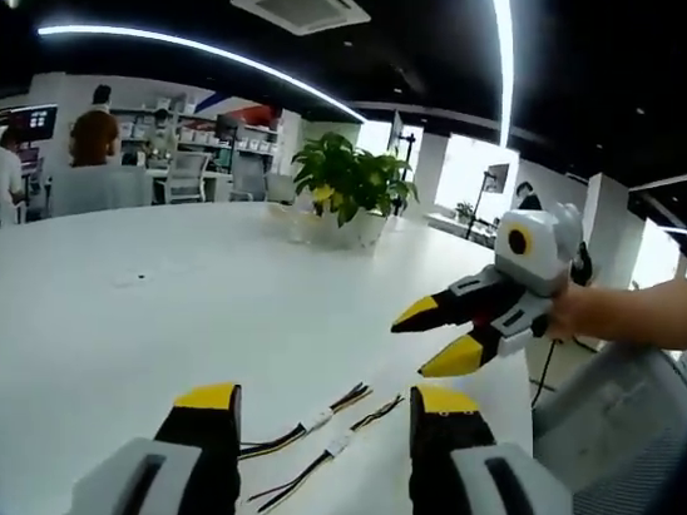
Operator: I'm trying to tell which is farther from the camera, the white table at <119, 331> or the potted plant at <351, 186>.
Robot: The potted plant
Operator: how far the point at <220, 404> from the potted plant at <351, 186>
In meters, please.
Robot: Roughly 0.675 meters
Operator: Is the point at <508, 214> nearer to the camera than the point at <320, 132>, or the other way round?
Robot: The point at <508, 214>
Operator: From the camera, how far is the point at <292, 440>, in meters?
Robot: Roughly 0.177 meters
